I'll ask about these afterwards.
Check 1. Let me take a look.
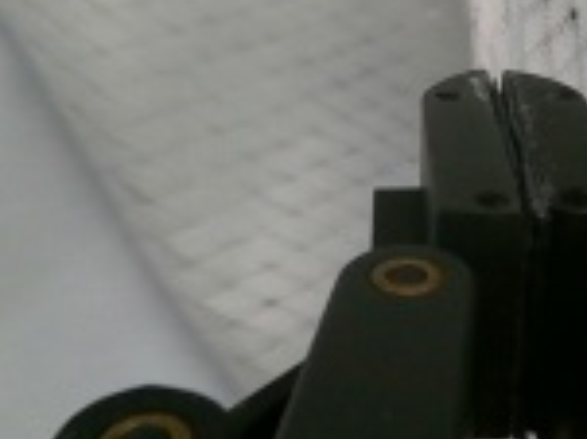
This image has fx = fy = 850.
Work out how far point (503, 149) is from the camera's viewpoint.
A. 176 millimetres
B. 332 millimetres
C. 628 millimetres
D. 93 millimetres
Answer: D
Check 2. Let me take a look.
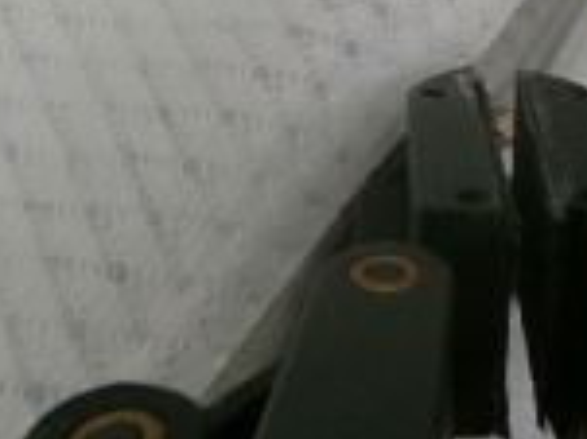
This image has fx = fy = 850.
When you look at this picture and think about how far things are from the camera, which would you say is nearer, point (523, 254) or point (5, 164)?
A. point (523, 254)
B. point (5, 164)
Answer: A
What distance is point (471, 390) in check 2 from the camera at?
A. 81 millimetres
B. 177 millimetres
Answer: A
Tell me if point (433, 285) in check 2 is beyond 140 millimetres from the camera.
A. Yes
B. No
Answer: B
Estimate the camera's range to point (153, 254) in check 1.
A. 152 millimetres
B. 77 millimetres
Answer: A
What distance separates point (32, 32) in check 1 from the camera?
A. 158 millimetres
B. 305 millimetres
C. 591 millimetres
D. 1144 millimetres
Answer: A
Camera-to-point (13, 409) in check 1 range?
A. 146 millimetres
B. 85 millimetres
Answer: A
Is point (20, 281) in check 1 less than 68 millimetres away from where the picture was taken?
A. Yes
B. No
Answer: B
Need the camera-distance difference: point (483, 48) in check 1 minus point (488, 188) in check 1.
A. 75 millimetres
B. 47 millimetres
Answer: B
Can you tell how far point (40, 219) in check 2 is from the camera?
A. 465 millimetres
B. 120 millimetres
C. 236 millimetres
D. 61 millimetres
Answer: B
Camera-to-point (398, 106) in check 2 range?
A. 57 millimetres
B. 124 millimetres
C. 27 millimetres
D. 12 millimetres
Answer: B
